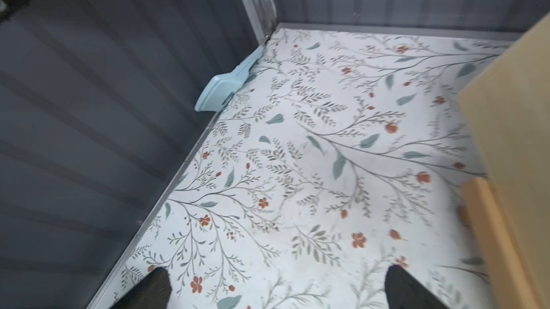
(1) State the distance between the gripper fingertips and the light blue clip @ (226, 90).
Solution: ~35.1 cm
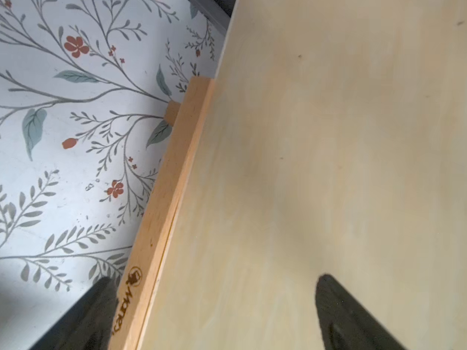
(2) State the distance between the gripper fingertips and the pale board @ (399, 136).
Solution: ~12.6 cm
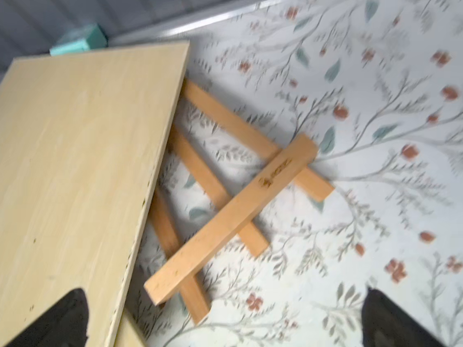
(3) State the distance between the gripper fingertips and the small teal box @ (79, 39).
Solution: ~41.6 cm
